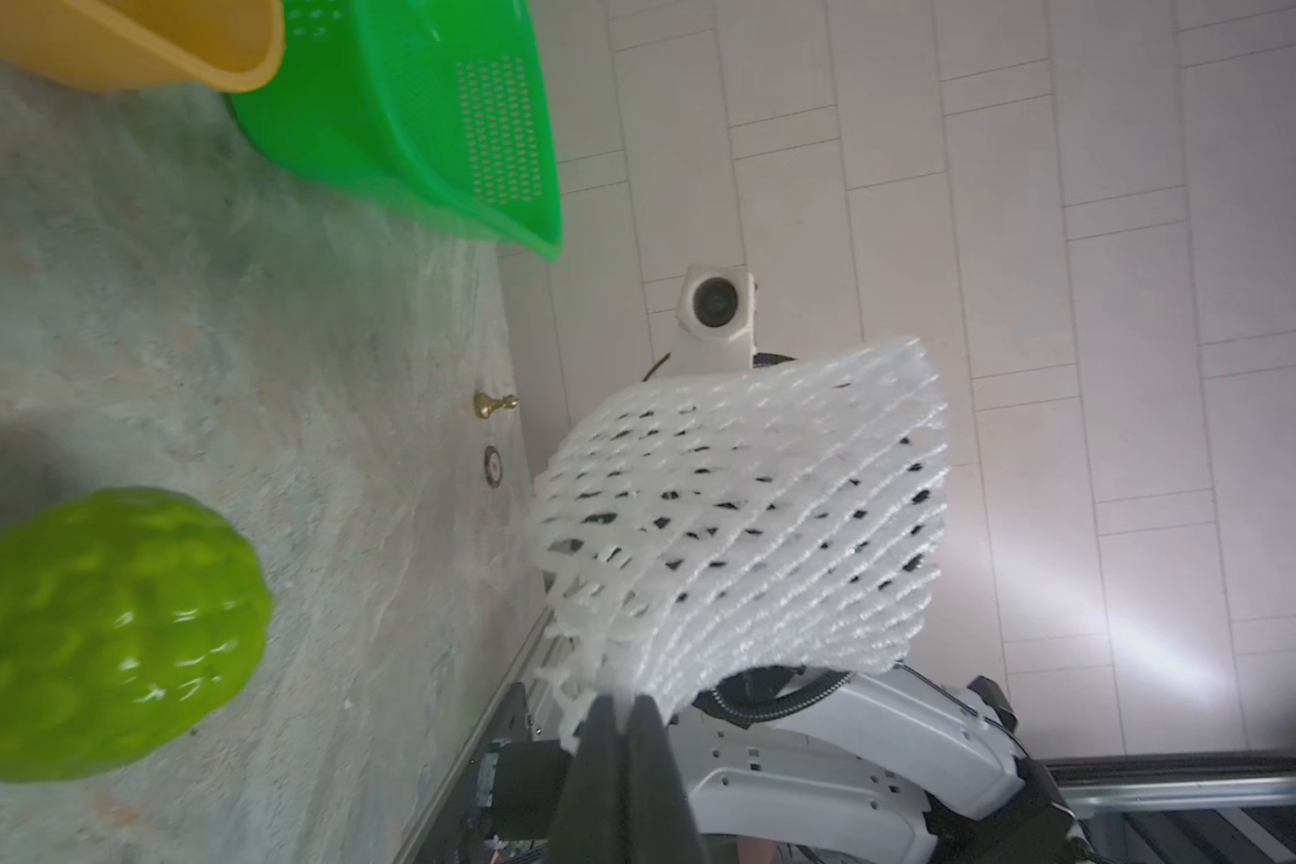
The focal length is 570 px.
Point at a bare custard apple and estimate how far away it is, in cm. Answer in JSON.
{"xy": [86, 635], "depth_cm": 14.0}
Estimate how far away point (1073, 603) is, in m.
0.666
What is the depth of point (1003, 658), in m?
0.685
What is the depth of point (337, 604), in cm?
31.5
